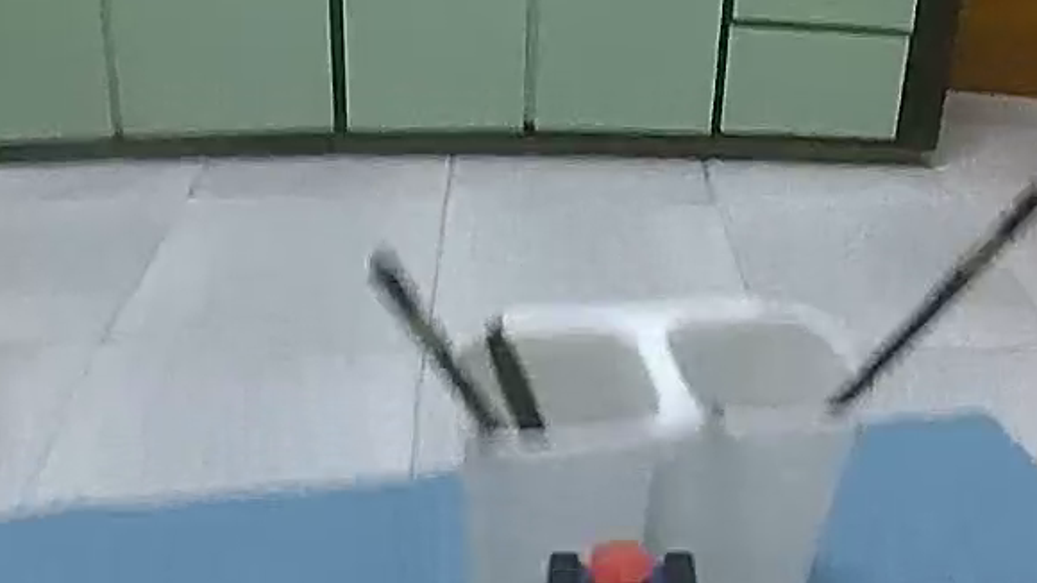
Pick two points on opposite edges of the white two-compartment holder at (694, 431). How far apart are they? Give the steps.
Actual span ≈ 14.2 cm
Opposite edges: (463, 485), (841, 469)
Span in the image = √((841 − 463)² + (485 − 469)²) = 378 px
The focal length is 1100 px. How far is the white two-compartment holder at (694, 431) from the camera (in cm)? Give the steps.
Distance from the camera = focal length × actual span / span in the image = 1100 × 14.2 / 378 = 41.3 cm
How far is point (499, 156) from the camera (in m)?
2.142
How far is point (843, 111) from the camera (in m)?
2.141
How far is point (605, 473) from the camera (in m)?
0.378
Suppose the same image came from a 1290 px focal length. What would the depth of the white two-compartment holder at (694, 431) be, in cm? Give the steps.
Distance from the camera = focal length × actual span / span in the image = 1290 × 14.2 / 378 = 48.5 cm
